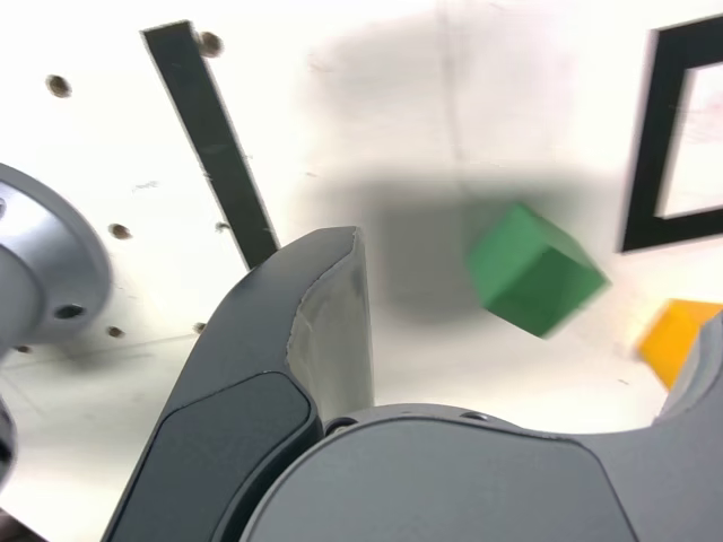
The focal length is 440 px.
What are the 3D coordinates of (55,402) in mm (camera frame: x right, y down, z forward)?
(-197, 85, 285)

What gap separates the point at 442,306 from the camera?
0.25 m

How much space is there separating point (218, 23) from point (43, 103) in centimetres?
8.0

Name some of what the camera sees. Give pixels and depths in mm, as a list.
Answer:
- green cube (531,271): 184 mm
- yellow cube (676,339): 244 mm

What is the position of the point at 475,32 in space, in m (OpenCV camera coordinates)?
(0.044, -0.091, 0.166)

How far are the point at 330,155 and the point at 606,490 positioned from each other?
0.545ft

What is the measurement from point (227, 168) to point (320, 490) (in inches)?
6.54

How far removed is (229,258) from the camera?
0.731 feet

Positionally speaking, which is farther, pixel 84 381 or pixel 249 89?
pixel 84 381

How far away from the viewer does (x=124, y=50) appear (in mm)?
166

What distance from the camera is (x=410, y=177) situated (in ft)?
0.66

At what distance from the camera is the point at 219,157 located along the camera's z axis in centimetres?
19.2

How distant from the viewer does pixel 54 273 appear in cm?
20.4

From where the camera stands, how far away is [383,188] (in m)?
0.20

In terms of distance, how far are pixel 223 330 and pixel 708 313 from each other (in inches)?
10.64

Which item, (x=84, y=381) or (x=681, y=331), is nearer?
(x=681, y=331)

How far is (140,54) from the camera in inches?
6.58
